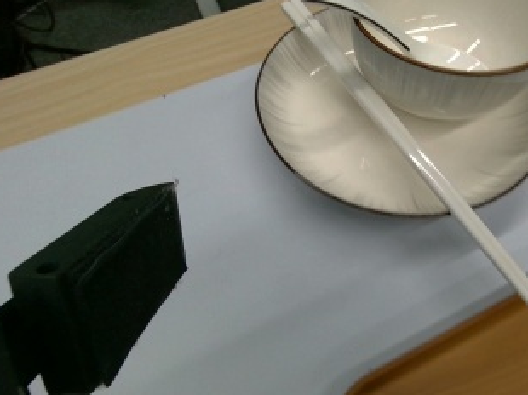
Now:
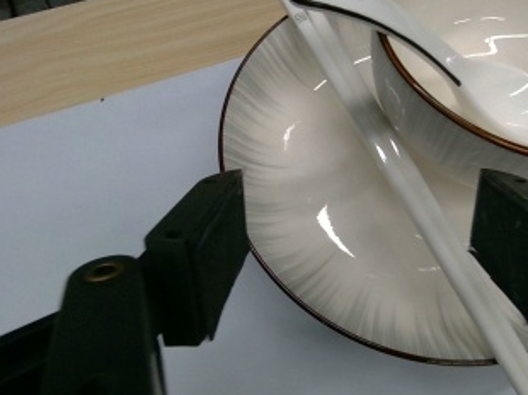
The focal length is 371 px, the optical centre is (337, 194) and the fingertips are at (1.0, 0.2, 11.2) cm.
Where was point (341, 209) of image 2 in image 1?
[343, 146]
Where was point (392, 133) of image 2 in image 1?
[371, 88]
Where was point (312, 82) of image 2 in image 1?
[311, 70]
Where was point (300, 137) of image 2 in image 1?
[309, 106]
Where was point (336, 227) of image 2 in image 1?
[340, 157]
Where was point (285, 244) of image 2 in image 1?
[308, 166]
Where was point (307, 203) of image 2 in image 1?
[319, 145]
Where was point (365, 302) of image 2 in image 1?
[365, 196]
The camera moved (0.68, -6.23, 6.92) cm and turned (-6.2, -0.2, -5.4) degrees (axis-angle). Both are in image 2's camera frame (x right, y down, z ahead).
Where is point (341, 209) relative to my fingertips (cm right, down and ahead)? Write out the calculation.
In image 1: (343, 146)
Lens distortion: small
Corrected for the turn = (343, 146) rotated by (6.2, 0.2, 5.4) degrees = (351, 105)
Shift in y = 105 - 209 = -104 px
Pixels from centre = 105 - 194 = -89 px
Depth = (focal length * move down - pixels from centre * move ahead) / shift = (371 * (-6.23) - (-89) * 6.92) / (-104) = (-2311.33 - (-615.88)) / (-104) = -1695.45 / (-104) = 16.3 cm
Right of the camera = (x - centre x) * depth / focal length = (341 - 337) * 16.3 / 371 = 0.2 cm
Down from the camera = (y - centre y) * depth / focal length = (209 - 194) * 16.3 / 371 = 0.7 cm
Offset = (right, down, depth) - fingertips = (0.2, 0.7, 16.3) - (1.0, 0.2, 11.2) = (-0.8, 0.5, 5.1) cm
Would closing now pinch that exact spot? no
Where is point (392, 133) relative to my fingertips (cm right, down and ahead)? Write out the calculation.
In image 1: (371, 88)
Lens distortion: small
Corrected for the turn = (371, 88) rotated by (6.2, 0.2, 5.4) degrees = (386, 47)
Shift in y = 47 - 133 = -86 px
Pixels from centre = 47 - 194 = -147 px
Depth = (focal length * move down - pixels from centre * move ahead) / shift = (371 * (-6.23) - (-147) * 6.92) / (-86) = (-2311.33 - (-1017.24)) / (-86) = -1294.09 / (-86) = 15.0 cm
Right of the camera = (x - centre x) * depth / focal length = (392 - 337) * 15.0 / 371 = 2.2 cm
Down from the camera = (y - centre y) * depth / focal length = (133 - 194) * 15.0 / 371 = -2.5 cm
Offset = (right, down, depth) - fingertips = (2.2, -2.5, 15.0) - (1.0, 0.2, 11.2) = (1.2, -2.7, 3.8) cm
Would closing now pinch that exact spot? no
